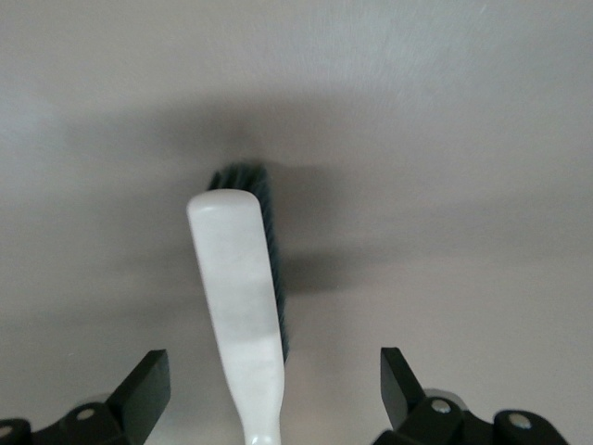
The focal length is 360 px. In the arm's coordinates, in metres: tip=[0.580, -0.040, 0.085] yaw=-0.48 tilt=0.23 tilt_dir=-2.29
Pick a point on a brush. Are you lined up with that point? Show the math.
Brush: pixel (229, 217)
Spot straight below the gripper: (288, 270)
Error right in the image ≈ -0.027 m
Error up in the image ≈ 0.052 m
Image right, in the arm's axes = (cos(yaw), sin(yaw)) = (cos(-0.48), sin(-0.48)) = (0.887, -0.462)
Image up, in the arm's axes = (-sin(yaw), cos(yaw)) = (0.462, 0.887)
Move = error right * image right + error up * image up = -0.027 * (0.887, -0.462) + 0.052 * (0.462, 0.887) = (0.000, 0.059) m
Goal = tip + move = (0.580, -0.040) + (0.000, 0.059) = (0.580, 0.019) m
Distance to move = sqrt(0.000^2 + 0.059^2) = 0.059 m
Lined up (within 0.02 m)? 0.059 >= 0.02, so no
